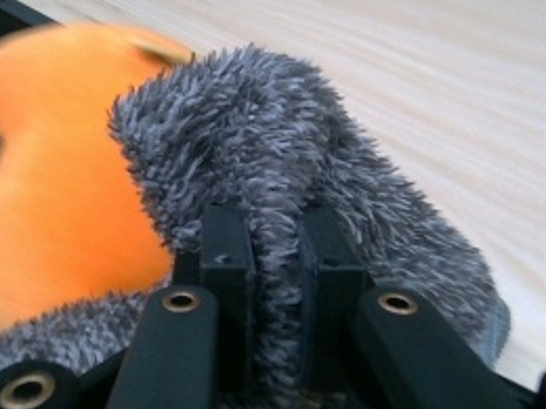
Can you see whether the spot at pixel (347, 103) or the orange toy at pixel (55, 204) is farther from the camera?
spot at pixel (347, 103)
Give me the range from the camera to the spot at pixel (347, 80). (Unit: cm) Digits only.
29.8
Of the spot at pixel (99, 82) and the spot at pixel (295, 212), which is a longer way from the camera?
spot at pixel (99, 82)
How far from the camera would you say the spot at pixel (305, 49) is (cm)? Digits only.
32.8
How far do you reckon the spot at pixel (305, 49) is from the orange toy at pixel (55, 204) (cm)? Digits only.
24.5
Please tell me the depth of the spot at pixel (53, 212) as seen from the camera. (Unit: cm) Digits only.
12.6
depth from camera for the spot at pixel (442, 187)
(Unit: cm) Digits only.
23.4
